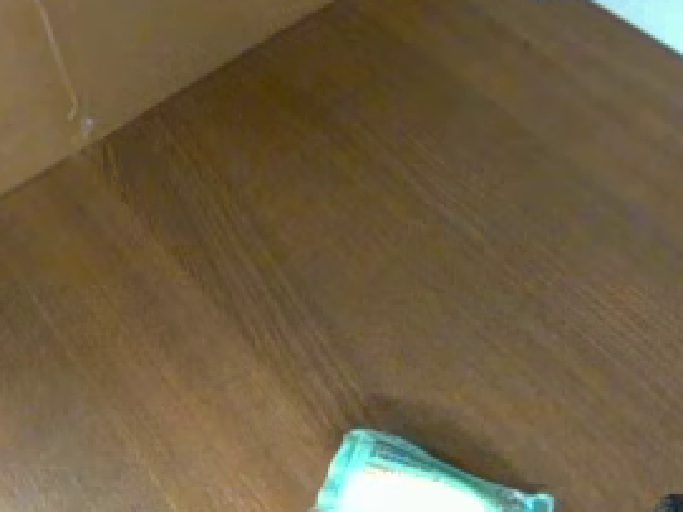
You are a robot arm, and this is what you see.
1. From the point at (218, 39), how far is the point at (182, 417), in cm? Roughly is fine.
I'd say 32 cm.
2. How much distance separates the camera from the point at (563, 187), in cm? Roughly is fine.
About 61 cm.
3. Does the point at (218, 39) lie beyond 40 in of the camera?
no
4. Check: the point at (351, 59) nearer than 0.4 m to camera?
no
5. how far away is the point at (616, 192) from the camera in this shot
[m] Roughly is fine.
Roughly 0.61 m.
